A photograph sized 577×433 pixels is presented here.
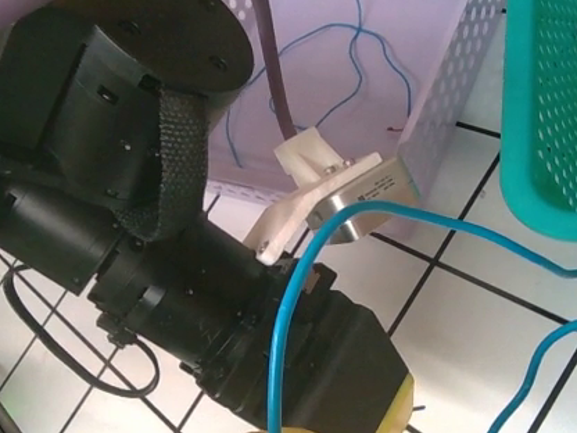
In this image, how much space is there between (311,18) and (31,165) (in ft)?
1.341

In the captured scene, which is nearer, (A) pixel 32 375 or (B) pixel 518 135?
(B) pixel 518 135

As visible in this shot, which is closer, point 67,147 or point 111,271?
point 67,147

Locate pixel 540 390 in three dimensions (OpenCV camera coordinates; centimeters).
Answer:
(14.1, 9.8, 30.5)

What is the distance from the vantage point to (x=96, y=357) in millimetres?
462

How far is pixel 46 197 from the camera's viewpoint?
179mm

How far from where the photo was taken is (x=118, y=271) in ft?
0.611

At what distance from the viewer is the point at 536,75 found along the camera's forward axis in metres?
0.281

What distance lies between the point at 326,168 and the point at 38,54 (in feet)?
0.438

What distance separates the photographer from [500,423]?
0.305 metres

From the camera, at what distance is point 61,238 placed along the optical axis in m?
0.182

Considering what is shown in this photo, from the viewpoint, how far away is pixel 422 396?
0.332 m

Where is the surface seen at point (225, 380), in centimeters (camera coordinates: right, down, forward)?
(-2.2, 5.8, 18.9)

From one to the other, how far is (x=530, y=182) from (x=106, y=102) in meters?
0.191

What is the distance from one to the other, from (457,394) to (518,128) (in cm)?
15.8

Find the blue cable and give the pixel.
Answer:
(280, 337)

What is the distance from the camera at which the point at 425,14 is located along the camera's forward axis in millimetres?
463

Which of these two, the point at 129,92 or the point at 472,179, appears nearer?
the point at 129,92
